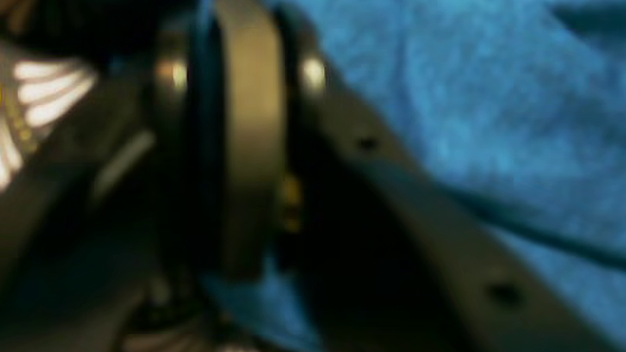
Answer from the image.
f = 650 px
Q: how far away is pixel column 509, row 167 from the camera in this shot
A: 0.156m
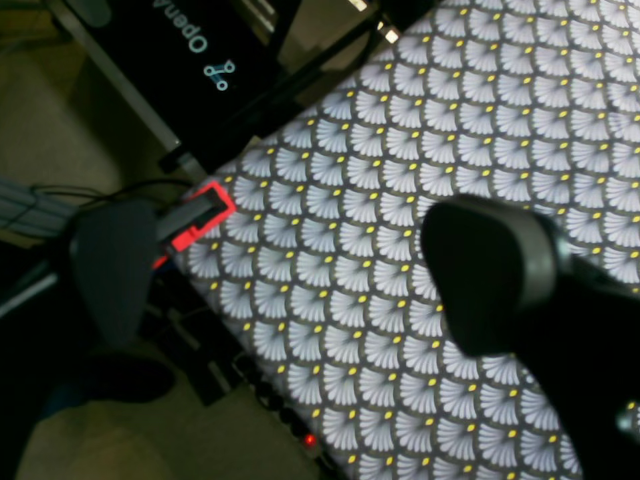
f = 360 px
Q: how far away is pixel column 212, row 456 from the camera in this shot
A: 0.962m
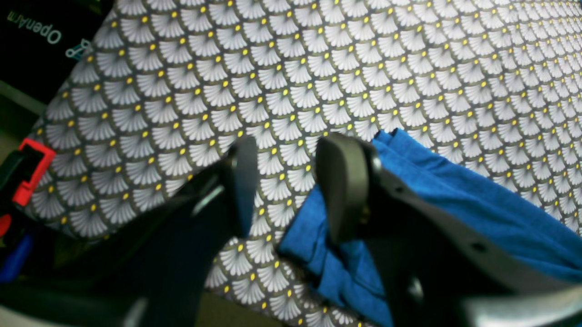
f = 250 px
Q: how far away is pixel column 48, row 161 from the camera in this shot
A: 0.219m
